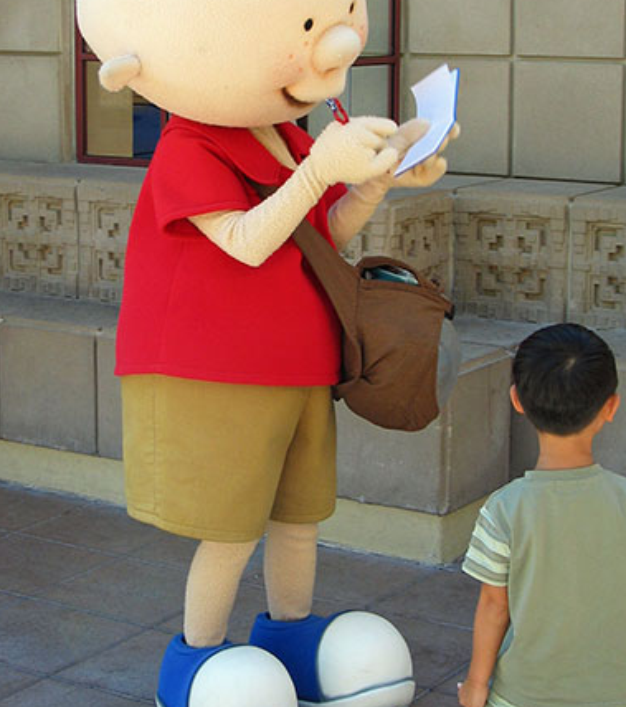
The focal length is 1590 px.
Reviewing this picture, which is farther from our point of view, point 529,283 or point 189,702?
point 529,283

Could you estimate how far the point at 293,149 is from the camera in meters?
3.65

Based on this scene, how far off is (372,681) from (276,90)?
1.37 meters

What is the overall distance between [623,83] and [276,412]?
8.14 feet

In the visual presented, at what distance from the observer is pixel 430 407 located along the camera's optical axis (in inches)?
138

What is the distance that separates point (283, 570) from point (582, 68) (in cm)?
248

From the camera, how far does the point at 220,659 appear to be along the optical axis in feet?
11.7

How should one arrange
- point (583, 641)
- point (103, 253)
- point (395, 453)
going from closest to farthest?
1. point (583, 641)
2. point (395, 453)
3. point (103, 253)

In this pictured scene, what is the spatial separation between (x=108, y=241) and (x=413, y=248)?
1172 mm

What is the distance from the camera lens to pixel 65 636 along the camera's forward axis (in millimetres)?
4292

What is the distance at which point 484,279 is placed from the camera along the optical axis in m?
5.38

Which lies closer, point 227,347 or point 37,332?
point 227,347

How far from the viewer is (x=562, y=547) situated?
268 cm

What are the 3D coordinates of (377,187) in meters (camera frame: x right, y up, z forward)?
(0.14, 0.36, 3.48)

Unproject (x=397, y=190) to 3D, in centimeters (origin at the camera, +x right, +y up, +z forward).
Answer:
(28, 53, 522)

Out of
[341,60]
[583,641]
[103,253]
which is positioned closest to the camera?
[583,641]

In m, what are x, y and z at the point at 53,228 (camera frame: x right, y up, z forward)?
(-0.95, 0.46, 5.80)

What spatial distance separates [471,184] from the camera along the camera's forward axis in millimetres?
5550

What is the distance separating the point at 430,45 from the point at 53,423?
1.92 m

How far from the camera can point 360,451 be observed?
4865 mm

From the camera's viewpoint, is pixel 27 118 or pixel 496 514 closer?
pixel 496 514

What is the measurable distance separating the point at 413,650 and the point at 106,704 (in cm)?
84

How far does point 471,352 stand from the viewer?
4.92 m
